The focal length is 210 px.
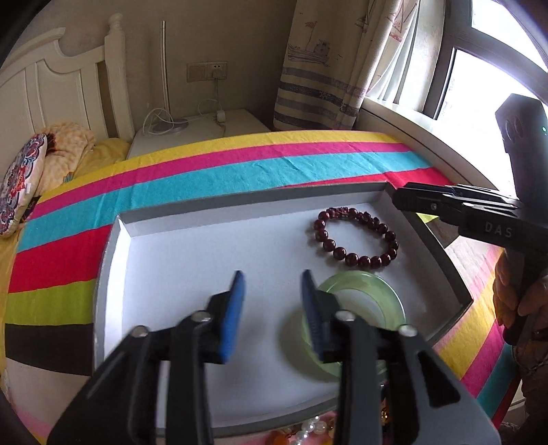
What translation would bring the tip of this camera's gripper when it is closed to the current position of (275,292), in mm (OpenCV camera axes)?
(2, 15, 21)

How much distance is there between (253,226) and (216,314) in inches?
4.59

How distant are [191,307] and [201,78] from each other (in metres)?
0.912

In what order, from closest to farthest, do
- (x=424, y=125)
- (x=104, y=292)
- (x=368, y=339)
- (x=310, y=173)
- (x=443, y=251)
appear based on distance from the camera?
1. (x=368, y=339)
2. (x=104, y=292)
3. (x=443, y=251)
4. (x=310, y=173)
5. (x=424, y=125)

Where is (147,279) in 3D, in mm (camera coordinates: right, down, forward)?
(-101, 44, 144)

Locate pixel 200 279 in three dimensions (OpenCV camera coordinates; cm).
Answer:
(-5.6, 4.2, 15.2)

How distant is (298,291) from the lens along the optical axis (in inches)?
6.09

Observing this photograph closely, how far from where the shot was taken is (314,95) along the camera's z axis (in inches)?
24.24

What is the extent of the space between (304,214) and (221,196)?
83 millimetres

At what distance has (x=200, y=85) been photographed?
715mm

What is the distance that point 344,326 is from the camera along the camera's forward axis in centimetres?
7.1

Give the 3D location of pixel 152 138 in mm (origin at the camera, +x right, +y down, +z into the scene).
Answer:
(-442, -316, 632)

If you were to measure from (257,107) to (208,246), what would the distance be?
0.935 m

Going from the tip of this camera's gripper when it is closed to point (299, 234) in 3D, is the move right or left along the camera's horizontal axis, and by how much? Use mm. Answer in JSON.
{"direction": "right", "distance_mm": 24}

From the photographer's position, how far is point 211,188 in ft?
0.756

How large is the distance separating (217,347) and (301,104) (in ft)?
2.434

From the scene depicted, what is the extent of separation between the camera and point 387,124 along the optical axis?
466 millimetres

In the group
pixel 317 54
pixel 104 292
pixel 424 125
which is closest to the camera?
pixel 104 292

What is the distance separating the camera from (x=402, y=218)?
20.4 centimetres

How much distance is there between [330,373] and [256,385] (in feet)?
0.163

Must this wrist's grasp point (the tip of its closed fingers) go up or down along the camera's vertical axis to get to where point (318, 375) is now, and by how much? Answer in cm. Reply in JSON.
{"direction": "down", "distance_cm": 6.4}

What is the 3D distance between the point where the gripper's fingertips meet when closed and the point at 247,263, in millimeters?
42

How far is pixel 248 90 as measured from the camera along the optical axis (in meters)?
0.820

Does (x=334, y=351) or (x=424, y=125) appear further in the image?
(x=424, y=125)

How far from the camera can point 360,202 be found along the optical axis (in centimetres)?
22.7

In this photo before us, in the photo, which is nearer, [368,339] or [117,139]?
[368,339]

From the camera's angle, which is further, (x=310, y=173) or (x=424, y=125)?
(x=424, y=125)
